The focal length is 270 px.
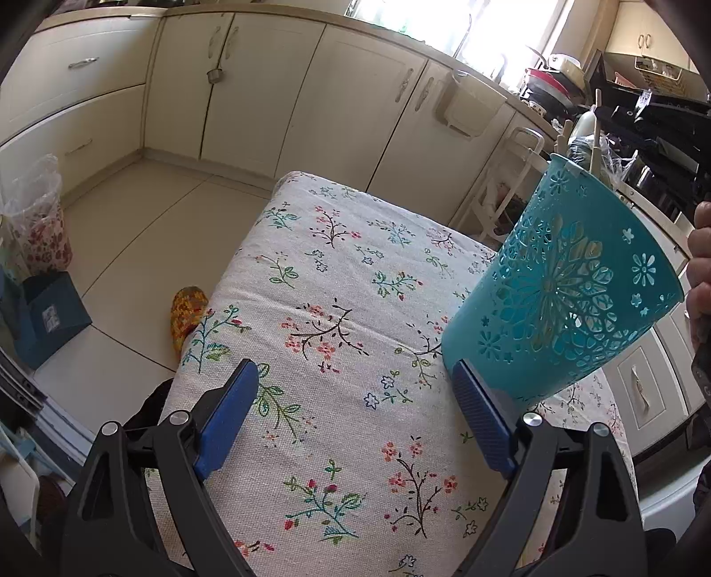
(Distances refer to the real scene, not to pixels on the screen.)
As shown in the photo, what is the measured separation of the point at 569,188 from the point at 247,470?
0.201m

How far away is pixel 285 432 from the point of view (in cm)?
11.6

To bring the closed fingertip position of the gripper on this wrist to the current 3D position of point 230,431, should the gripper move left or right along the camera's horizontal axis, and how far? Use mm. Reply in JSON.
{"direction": "left", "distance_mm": 44}

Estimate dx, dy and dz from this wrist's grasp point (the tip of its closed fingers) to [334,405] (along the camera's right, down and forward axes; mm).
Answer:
(-10, 28, 6)

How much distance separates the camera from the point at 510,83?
102.3 cm

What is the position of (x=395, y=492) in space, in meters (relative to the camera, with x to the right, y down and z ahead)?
(0.021, 0.105, 0.111)

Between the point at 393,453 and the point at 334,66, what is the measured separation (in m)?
1.030

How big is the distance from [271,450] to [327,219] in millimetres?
208

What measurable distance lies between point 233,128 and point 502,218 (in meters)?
1.067

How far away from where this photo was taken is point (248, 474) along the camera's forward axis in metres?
0.094

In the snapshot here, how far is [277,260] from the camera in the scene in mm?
194

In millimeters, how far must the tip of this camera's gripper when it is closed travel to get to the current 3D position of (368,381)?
34

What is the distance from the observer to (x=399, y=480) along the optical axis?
0.116m

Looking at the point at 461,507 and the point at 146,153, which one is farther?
the point at 146,153

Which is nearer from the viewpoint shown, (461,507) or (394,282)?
(461,507)

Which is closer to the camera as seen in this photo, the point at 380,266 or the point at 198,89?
the point at 380,266

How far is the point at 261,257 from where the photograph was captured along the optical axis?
0.622 feet

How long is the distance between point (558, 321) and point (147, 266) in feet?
2.784

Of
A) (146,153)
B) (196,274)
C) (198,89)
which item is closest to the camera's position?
(196,274)

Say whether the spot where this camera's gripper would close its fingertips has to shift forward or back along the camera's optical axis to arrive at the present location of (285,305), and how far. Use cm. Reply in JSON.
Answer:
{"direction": "forward", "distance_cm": 4.0}

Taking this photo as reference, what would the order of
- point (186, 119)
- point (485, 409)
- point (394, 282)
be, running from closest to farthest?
point (485, 409), point (394, 282), point (186, 119)

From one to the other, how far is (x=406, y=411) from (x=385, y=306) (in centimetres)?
8.3

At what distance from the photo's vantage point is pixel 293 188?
0.904 feet

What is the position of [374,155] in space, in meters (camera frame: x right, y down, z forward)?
(0.077, -0.492, 0.930)

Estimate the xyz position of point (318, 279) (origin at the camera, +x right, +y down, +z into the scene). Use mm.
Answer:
(-26, -6, 198)

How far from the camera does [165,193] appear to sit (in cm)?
83.7

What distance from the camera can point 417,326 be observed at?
8.10 inches
